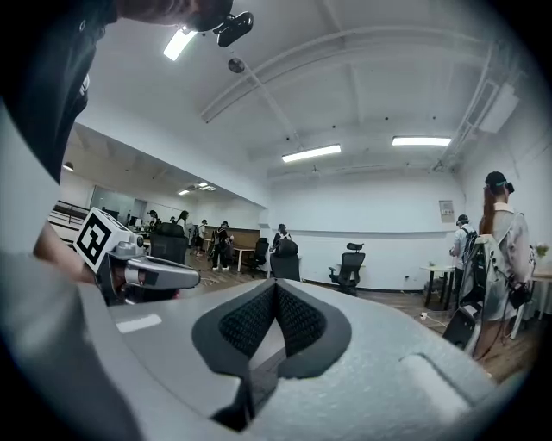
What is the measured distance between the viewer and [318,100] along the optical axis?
170.2 cm

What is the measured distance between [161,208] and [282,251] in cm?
510.4

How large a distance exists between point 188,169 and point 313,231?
3115 mm

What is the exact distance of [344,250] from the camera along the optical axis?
2.87m

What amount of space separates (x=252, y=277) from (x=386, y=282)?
3253mm

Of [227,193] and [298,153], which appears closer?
[298,153]

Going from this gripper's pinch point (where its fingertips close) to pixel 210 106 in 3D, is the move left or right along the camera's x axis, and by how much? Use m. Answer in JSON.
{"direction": "left", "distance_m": 1.161}

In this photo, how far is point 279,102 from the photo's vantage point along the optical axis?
185.4cm

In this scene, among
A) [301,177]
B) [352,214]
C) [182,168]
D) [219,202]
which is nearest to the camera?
[182,168]

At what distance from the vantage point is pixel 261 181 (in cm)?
374.6

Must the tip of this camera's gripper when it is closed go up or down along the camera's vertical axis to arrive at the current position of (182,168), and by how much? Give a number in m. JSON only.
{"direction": "up", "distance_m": 0.860}

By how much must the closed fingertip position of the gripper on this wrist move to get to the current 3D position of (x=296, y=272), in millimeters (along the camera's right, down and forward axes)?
(224, 564, 1230)

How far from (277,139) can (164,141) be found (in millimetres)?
2236

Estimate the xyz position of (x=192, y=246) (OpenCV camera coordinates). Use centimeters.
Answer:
(-326.1, 122.1, 453.5)

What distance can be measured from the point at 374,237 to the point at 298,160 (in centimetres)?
261.7

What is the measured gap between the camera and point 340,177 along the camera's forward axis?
3.15 m

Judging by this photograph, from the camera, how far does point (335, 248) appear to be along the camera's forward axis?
3.00m

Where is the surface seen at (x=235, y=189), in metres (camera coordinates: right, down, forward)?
(-0.954, -0.619, 2.921)

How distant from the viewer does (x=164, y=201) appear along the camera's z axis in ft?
13.25

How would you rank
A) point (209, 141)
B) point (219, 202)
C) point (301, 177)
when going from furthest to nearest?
point (219, 202) > point (301, 177) > point (209, 141)

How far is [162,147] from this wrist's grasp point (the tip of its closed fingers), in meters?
2.55

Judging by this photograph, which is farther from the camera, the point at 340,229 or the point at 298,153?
the point at 340,229

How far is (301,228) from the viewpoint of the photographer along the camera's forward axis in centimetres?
348.2

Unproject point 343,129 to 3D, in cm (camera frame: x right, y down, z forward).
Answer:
(133.4, -170.4, 213.7)

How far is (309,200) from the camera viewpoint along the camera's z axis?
3.50 metres

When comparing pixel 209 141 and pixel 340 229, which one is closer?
pixel 209 141

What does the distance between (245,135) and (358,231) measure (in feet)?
11.24
